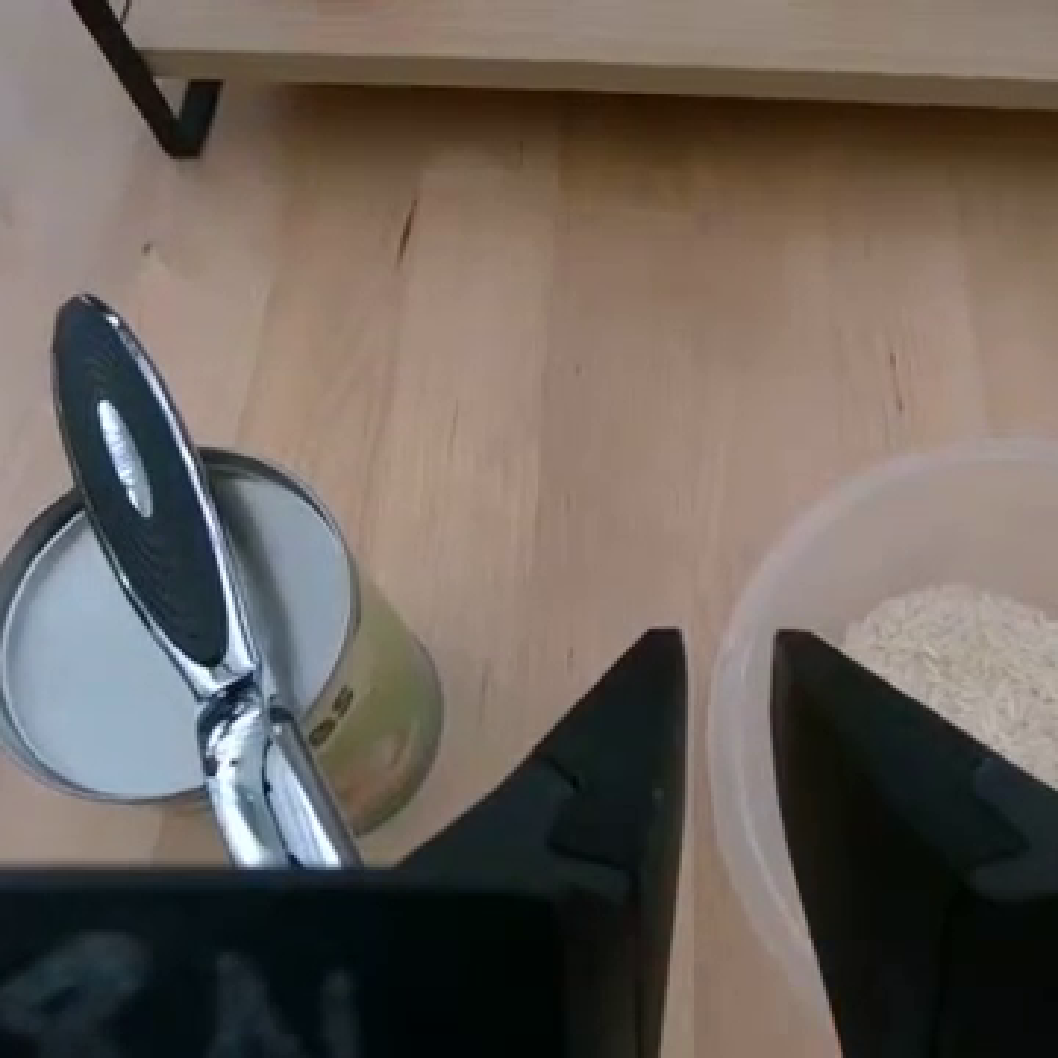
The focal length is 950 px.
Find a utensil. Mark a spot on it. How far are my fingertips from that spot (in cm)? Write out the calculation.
Where the fingertips would meet: at (742, 691), depth ≈ 10.9 cm
Utensil: at (121, 424), depth ≈ 17.2 cm
Forward = object depth − fingertip depth = 17.2 − 10.9 = 6.3 cm
Right of the fingertips ≈ -10.7 cm
Down from the fingertips ≈ -3.8 cm
Straight-line distance = √(forward² + right² + down²) = √(6.3² + (-10.7)² + (-3.8)²) = 13.0 cm
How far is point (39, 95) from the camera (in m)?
0.347
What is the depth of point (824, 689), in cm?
9.0
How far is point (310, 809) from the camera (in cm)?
14.5
